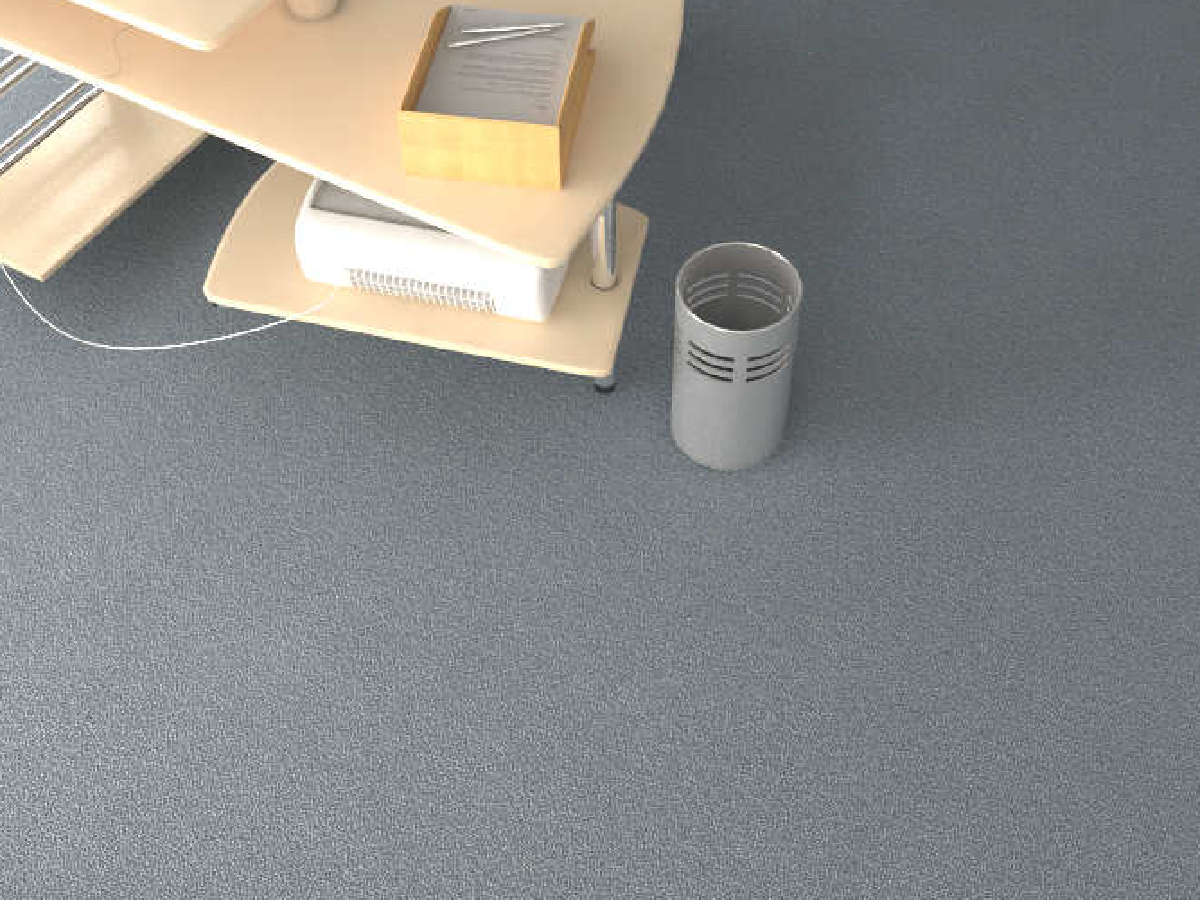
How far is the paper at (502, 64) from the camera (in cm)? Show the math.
Edge pixels: (416, 108), (588, 20)
Actual size ≈ 28.0 cm
Size in the image = √((588 - 416)² + (108 - 20)²) = 193 px
Focal length ≈ 1590 px
Depth = focal length · actual size / size in the image = 1590 · 28.0 / 193 = 230.7 cm
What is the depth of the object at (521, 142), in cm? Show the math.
Edge pixels: (400, 136), (590, 79)
Actual size ≈ 29.0 cm
Size in the image = √((590 - 400)² + (136 - 79)²) = 198 px
Depth = focal length · actual size / size in the image = 1590 · 29.0 / 198 = 232.9 cm
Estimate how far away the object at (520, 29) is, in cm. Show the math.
Edge pixels: (461, 33), (568, 26)
Actual size ≈ 15.9 cm
Size in the image = √((568 - 461)² + (33 - 26)²) = 107 px
Depth = focal length · actual size / size in the image = 1590 · 15.9 / 107 = 236.3 cm
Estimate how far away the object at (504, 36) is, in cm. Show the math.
Edge pixels: (446, 43), (563, 25)
Actual size ≈ 17.5 cm
Size in the image = √((563 - 446)² + (43 - 25)²) = 118 px
Depth = focal length · actual size / size in the image = 1590 · 17.5 / 118 = 235.8 cm
